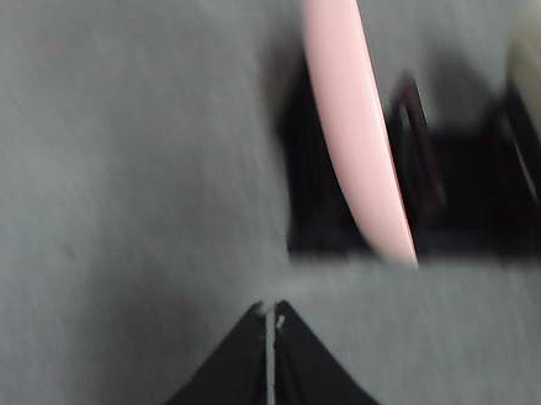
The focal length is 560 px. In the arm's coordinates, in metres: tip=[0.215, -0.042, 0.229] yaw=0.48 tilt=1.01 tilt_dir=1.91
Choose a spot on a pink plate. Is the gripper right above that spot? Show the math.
Pink plate: at (337, 49)
Spot straight below the gripper: below the picture
Error right in the picture ~ 0.041 m
Error up in the picture ~ 0.158 m
Picture right, in the arm's axes = (cos(yaw), sin(yaw)) = (cos(0.48), sin(0.48)) = (0.887, 0.462)
Picture up, in the arm's axes = (-sin(yaw), cos(yaw)) = (-0.462, 0.887)
Move = error right * picture right + error up * picture up = 0.041 * (0.887, 0.462) + 0.158 * (-0.462, 0.887) = (-0.037, 0.159) m
Goal = tip + move = (0.215, -0.042) + (-0.037, 0.159) = (0.178, 0.117) m
Distance to move = sqrt((-0.037)**2 + 0.159**2) = 0.163 m
Lined up (within 0.02 m)? 0.163 >= 0.02, so no
